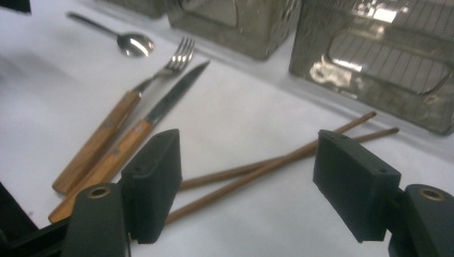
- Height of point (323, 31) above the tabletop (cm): 6
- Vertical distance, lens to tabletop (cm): 17
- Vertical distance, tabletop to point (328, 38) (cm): 5
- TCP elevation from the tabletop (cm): 7
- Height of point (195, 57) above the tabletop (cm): 0
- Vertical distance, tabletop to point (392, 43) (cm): 7
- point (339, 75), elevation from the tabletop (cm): 2
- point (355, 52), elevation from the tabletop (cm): 5
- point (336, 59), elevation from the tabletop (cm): 4
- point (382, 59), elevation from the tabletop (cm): 5
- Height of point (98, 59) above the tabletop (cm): 0
